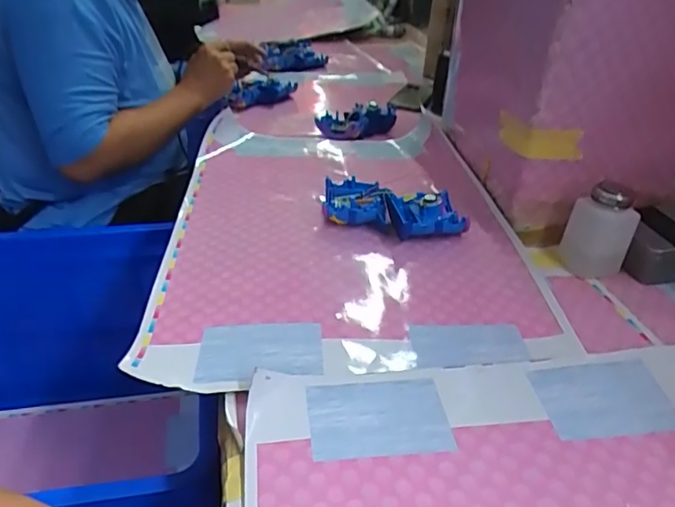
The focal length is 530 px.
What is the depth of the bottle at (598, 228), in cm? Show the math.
Opposite edges: (616, 182), (581, 277)
Physical size: about 11.3 cm
Size in the image = sqrt((616 - 581)^2 + (277 - 182)^2) = 101 px
Depth = focal length * physical size / size in the image = 530 * 11.3 / 101 = 59.3 cm
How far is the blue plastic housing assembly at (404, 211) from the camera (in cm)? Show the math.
Opposite edges: (322, 201), (469, 224)
Physical size: about 18.5 cm
Size in the image = sqrt((469 - 322)^2 + (224 - 201)^2) = 149 px
Depth = focal length * physical size / size in the image = 530 * 18.5 / 149 = 65.8 cm
